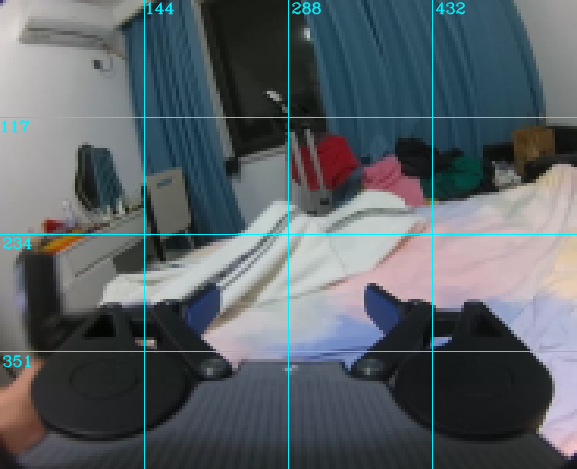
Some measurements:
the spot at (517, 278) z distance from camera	321 mm
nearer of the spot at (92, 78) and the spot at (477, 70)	the spot at (477, 70)
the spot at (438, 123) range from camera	1442 mm
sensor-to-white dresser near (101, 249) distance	1117 mm
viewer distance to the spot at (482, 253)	414 mm
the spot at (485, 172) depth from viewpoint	1040 mm
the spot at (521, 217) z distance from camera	463 mm
